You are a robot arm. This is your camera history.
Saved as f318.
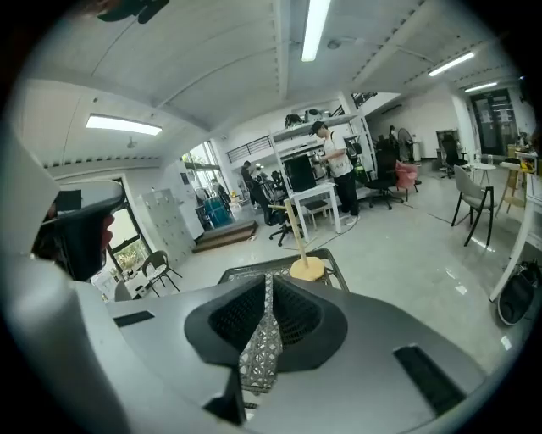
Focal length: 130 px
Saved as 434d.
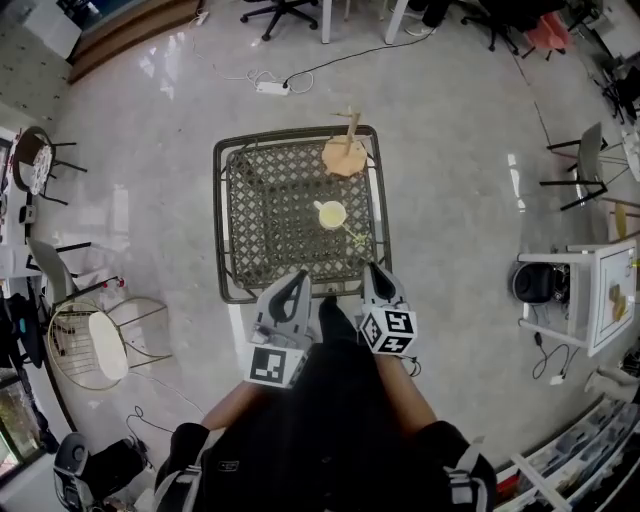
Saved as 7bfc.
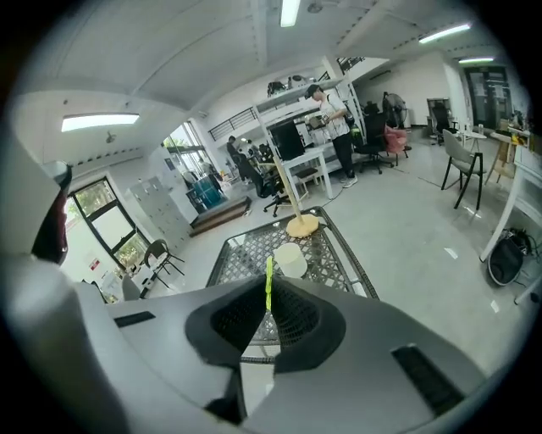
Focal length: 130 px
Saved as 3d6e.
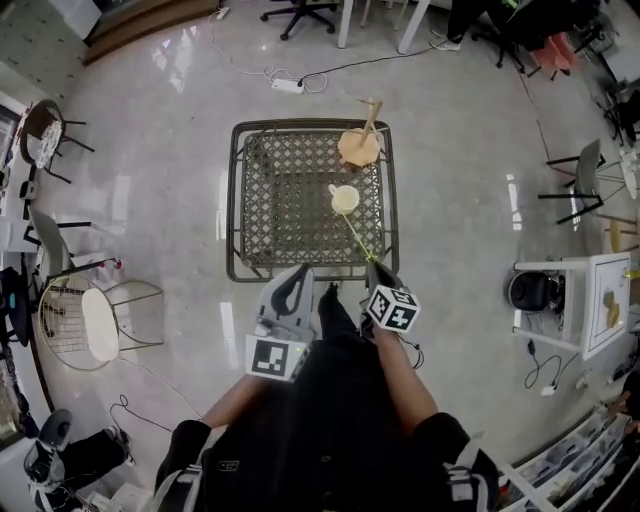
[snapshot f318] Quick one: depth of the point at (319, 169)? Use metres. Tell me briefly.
The point at (319, 169) sits about 2.09 m away.

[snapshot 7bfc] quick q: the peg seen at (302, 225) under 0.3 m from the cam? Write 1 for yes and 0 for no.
0

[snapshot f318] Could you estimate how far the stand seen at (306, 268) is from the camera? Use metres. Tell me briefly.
Somewhere near 0.52 m.

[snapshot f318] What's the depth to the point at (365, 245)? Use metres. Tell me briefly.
That's 1.34 m.

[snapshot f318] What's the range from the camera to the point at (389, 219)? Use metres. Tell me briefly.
I'd say 1.57 m.

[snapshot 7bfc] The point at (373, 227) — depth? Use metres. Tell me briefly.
Looks like 1.13 m.

